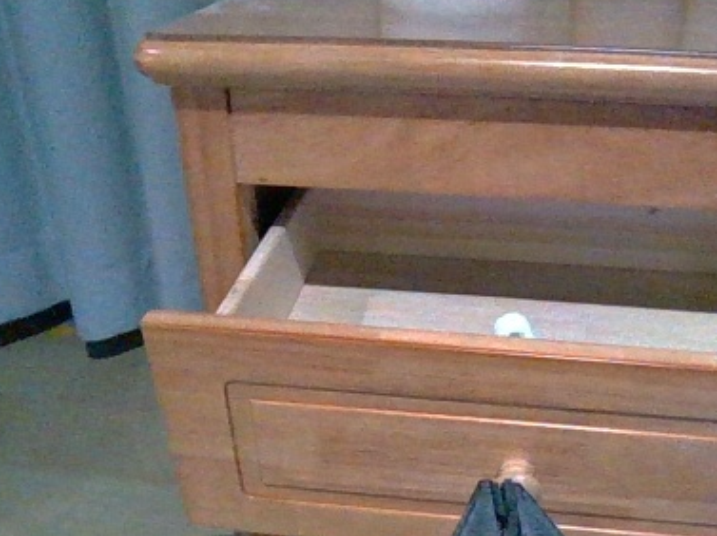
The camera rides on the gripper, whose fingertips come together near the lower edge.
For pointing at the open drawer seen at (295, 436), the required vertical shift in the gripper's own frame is down.
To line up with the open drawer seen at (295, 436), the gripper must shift left.
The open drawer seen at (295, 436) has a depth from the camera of 15.5 inches.
